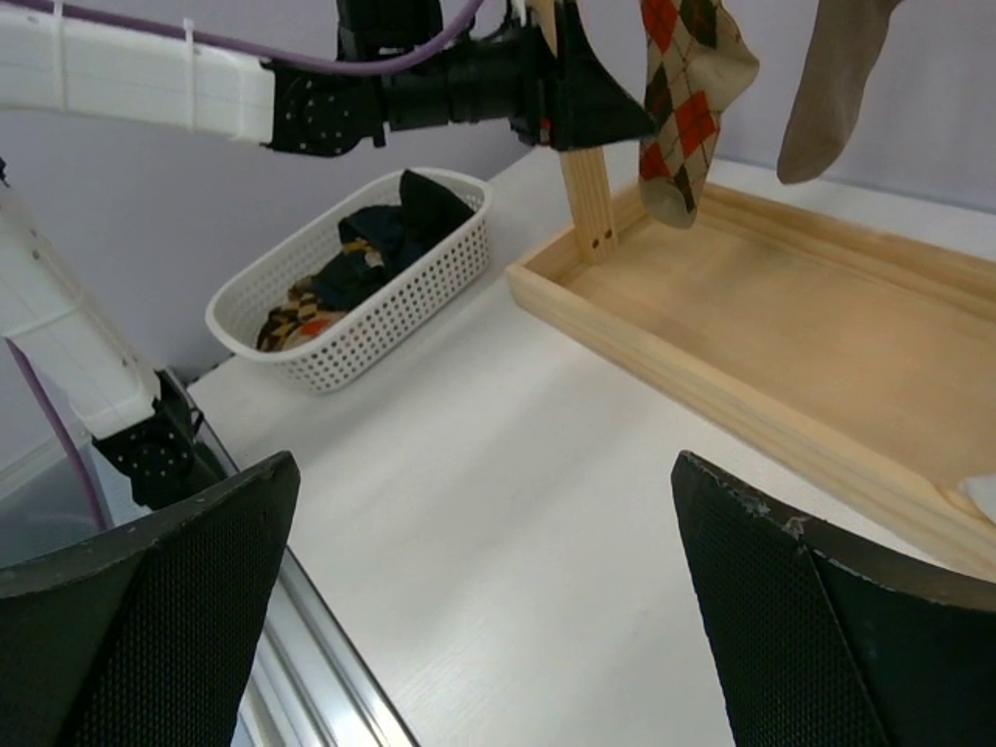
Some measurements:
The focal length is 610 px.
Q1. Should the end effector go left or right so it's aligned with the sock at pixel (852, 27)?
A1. right

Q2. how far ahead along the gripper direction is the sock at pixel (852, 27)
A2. 36.3 centimetres

